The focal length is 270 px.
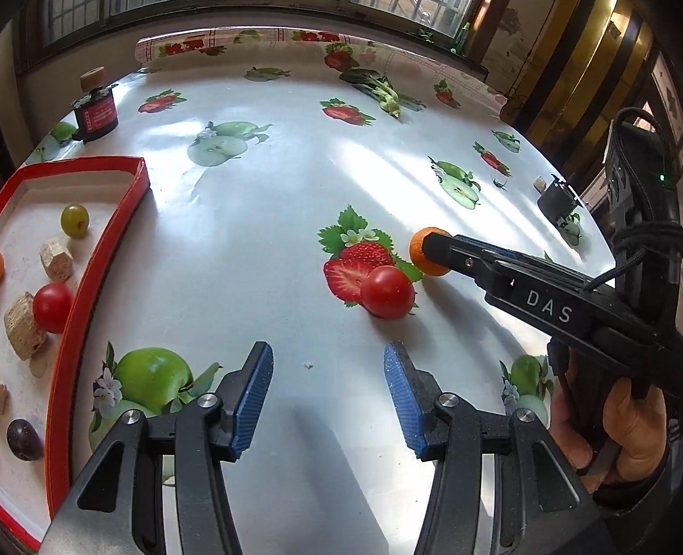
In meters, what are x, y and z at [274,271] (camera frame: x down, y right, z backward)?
(-0.004, -0.043, -0.171)

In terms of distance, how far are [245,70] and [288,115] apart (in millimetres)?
225

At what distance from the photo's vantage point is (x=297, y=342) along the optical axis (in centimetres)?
15.0

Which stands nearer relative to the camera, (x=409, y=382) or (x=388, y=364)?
(x=409, y=382)

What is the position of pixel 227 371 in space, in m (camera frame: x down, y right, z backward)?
(0.050, -0.061, -0.130)

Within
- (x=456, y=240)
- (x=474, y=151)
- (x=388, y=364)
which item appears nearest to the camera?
(x=388, y=364)

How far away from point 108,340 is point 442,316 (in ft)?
0.73

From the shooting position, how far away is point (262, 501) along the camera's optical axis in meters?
0.10

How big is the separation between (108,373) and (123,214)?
4.12 inches

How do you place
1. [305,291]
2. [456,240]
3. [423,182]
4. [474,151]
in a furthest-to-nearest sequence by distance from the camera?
[474,151], [423,182], [305,291], [456,240]

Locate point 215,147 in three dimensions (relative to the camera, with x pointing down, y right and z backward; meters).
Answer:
(-0.129, -0.123, -0.225)

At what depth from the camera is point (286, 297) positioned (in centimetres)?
16.3

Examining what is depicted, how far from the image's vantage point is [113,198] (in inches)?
6.34

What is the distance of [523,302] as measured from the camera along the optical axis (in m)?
0.11

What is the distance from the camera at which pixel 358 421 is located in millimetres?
134

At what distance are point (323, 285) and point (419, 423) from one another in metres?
0.12

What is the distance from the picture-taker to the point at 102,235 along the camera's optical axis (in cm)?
11.7

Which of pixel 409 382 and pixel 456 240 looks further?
pixel 456 240

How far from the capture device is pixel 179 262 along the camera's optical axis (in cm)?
15.5

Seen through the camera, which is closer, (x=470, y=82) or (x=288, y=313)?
(x=288, y=313)

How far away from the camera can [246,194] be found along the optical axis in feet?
0.66

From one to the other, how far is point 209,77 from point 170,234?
366 millimetres

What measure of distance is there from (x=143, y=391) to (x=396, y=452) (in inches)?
5.67
